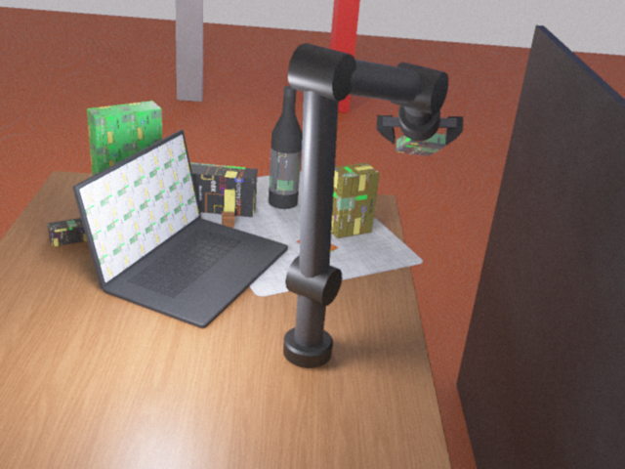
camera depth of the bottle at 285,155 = 1.76 m
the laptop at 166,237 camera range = 1.62 m
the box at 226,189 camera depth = 1.75 m
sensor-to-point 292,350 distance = 1.30 m
